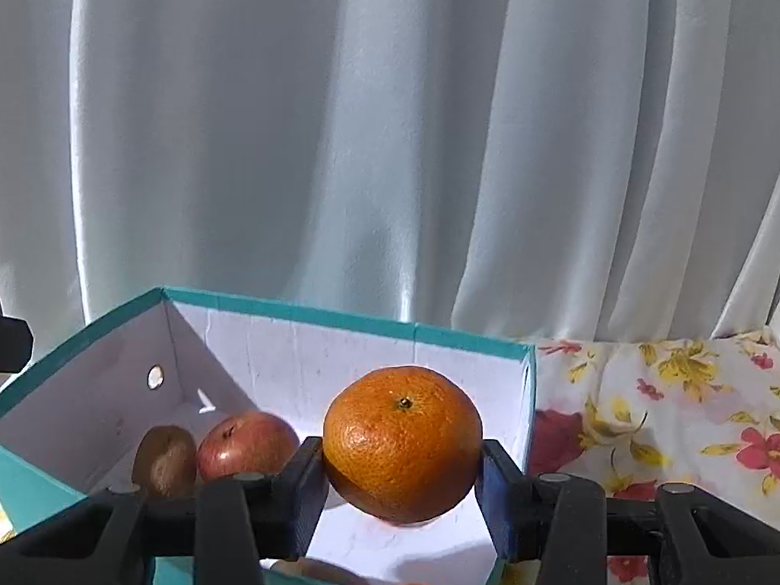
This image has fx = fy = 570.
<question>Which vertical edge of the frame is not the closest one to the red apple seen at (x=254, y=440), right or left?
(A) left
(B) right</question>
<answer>(B)</answer>
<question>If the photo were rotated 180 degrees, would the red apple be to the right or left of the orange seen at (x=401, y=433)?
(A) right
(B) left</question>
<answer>(A)</answer>
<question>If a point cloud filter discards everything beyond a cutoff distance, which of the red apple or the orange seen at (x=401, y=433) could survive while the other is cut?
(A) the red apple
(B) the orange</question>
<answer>(B)</answer>
